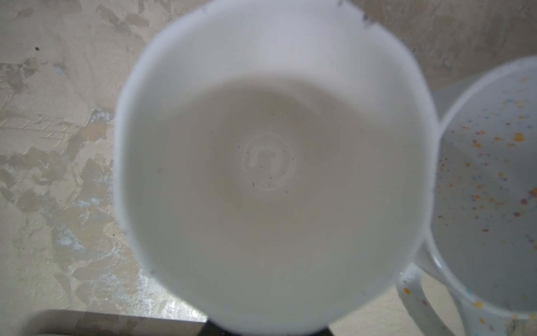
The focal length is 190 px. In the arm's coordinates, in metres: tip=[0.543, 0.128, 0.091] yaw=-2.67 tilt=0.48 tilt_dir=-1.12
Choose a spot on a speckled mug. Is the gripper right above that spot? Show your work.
Speckled mug: at (482, 176)
Where the gripper would land: (262, 229)
Error right in the picture ≈ 0.137 m
Error up in the picture ≈ 0.044 m
Picture right, in the arm's axes = (cos(yaw), sin(yaw)) = (cos(-2.67), sin(-2.67)) = (-0.891, -0.454)
Picture up, in the arm's axes = (-sin(yaw), cos(yaw)) = (0.454, -0.891)
Move = error right · picture right + error up · picture up = 0.137 · (-0.891, -0.454) + 0.044 · (0.454, -0.891) = (-0.102, -0.101) m
Goal = tip + move = (0.543, 0.128) + (-0.102, -0.101) = (0.441, 0.027) m
Length of the move = √((-0.102)² + (-0.101)²) = 0.144 m
Lined up (within 0.02 m)? 0.144 ≥ 0.02, so no
